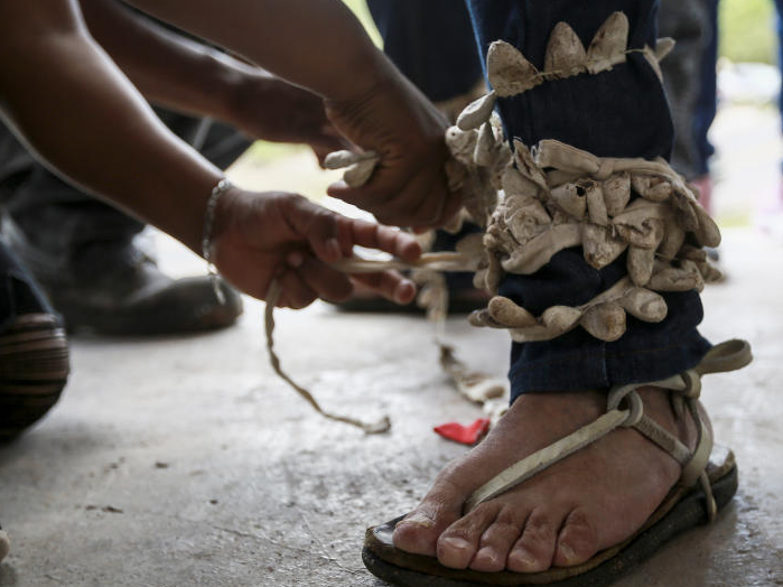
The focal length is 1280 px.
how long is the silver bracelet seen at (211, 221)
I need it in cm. 6.7 cm
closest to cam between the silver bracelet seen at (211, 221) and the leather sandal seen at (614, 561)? the leather sandal
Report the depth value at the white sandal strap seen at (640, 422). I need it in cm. 78.0 cm
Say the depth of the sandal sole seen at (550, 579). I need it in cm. 70.3 cm
